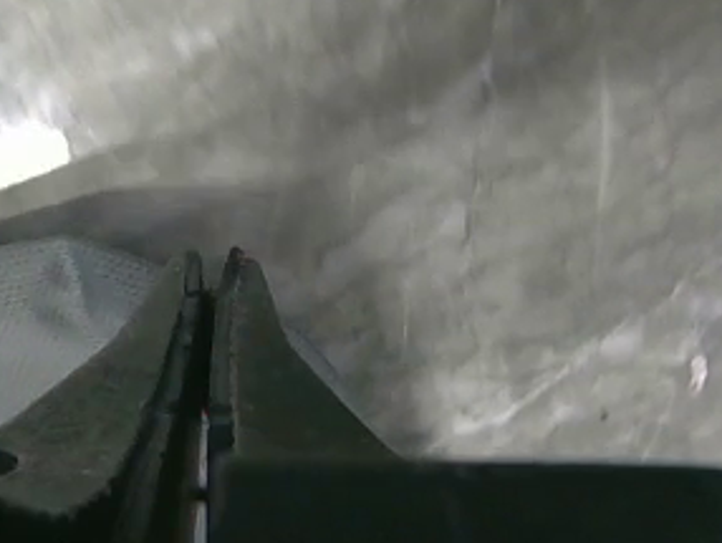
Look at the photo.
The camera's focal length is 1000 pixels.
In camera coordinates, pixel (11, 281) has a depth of seven inches.
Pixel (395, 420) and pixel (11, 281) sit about three inches from each other.
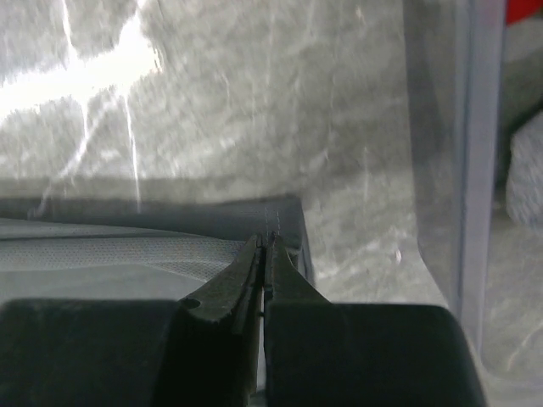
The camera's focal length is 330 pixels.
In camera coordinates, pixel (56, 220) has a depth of seven inches.
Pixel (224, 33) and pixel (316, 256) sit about five inches from each other.
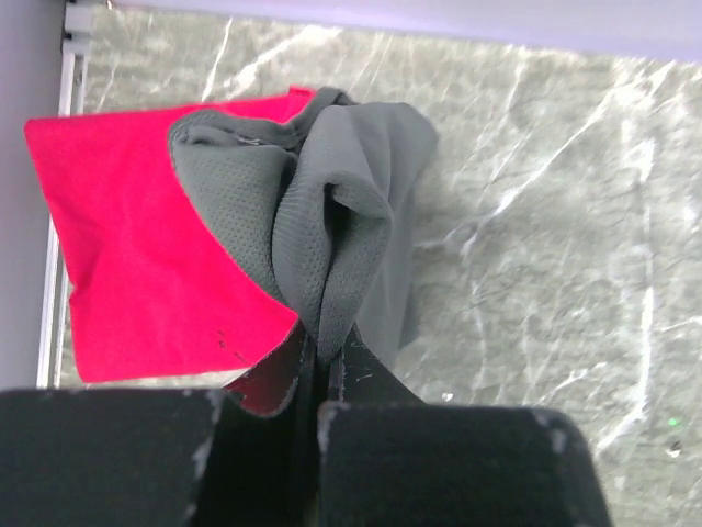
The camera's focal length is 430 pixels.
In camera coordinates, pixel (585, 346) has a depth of thirteen inches.
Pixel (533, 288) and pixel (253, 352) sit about nine inches from each other.
